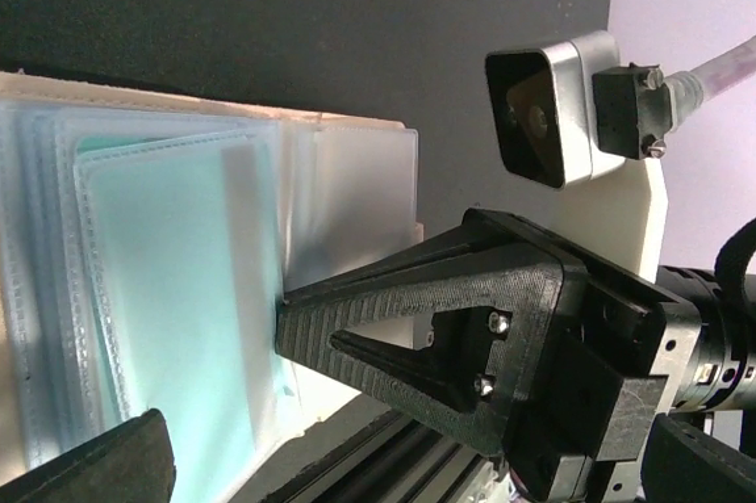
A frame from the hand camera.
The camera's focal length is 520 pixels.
<question>If you cropped rows off the bottom of the photo one at a time, which of the teal credit card at (180, 277) or the black rail at (364, 501) would disappear first?</question>
<answer>The black rail.</answer>
<question>Suppose the teal credit card at (180, 277) gets towed away from the black rail at (364, 501). Which side of the teal credit card at (180, 277) is at the back, left or right?</question>
<answer>Right.</answer>
<question>If the wrist camera were aimed at the black rail at (364, 501), which way should it pan to aim at the teal credit card at (180, 277), left or right?</question>
<answer>Left.</answer>
<question>Which wording, farther from or closer to, turns 'the teal credit card at (180, 277) is ___ the lens than the black rail at (364, 501)' into a correct statement?</question>
<answer>Closer to.</answer>
